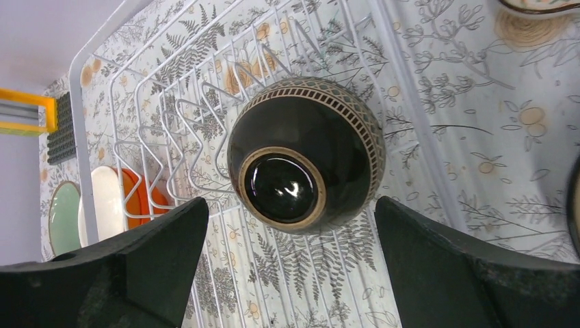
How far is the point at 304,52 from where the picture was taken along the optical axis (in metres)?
0.290

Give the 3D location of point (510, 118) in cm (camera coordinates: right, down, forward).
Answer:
(14.8, -3.3, 19.9)

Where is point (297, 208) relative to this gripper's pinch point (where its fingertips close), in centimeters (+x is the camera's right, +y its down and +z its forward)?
(0.4, 0.6, 2.1)

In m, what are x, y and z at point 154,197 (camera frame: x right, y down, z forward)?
(-0.181, 0.039, 0.388)

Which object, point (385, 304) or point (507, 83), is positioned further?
point (385, 304)

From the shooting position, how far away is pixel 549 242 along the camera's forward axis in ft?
0.609

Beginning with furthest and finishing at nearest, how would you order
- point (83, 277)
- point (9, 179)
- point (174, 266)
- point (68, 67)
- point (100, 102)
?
1. point (9, 179)
2. point (68, 67)
3. point (100, 102)
4. point (174, 266)
5. point (83, 277)

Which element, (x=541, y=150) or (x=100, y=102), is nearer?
(x=541, y=150)

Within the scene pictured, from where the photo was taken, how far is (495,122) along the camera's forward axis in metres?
0.204

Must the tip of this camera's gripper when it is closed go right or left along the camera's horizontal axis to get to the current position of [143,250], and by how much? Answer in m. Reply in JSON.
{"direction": "left", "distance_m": 0.043}

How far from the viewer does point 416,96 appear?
0.233 m

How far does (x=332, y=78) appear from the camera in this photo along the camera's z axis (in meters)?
0.273

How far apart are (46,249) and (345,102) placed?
28.40 inches

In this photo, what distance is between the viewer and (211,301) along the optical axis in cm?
34.4

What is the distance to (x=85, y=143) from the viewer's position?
1.700 ft

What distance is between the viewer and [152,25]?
43.4cm

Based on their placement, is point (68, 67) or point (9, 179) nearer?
point (68, 67)

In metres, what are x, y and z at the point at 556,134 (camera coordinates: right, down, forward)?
(0.168, -0.021, 0.186)

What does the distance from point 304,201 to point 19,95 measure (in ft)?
2.138

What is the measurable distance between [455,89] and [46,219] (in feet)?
2.526

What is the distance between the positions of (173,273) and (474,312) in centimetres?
9.5

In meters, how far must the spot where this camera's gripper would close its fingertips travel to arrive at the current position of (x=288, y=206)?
0.024

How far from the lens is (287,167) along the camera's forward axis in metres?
0.164

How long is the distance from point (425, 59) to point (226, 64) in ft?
0.719

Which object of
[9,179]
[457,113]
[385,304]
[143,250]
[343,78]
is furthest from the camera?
[9,179]

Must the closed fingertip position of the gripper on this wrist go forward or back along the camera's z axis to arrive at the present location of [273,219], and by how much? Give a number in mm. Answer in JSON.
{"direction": "forward", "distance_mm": 30}

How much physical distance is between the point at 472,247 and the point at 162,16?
1.575 feet
